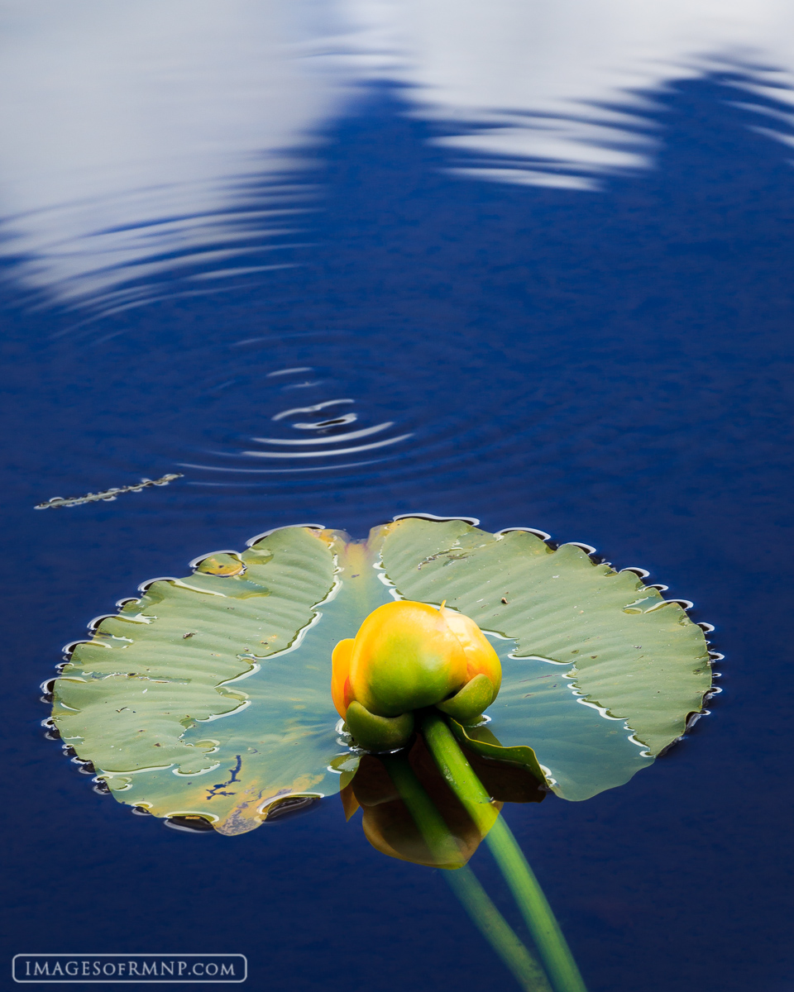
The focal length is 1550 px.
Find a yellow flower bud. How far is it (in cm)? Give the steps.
Pixel: (415, 664)
Edges: (333, 665), (498, 661)
Apparent size = √((498 - 333)² + (665 - 661)²) = 165 px
Physical size ≈ 5.2 cm
Distance from the camera = focal length · physical size / apparent size = 1550 · 5.2 / 165 = 48.8 cm
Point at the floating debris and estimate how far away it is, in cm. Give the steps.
Pixel: (106, 493)
Edges: (35, 507), (182, 476)
Apparent size = √((182 - 35)² + (507 - 476)²) = 150 px
Physical size ≈ 7.0 cm
Distance from the camera = focal length · physical size / apparent size = 1550 · 7.0 / 150 = 72.3 cm
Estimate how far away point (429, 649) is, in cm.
48.2
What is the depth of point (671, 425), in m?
0.756
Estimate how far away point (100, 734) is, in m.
0.538
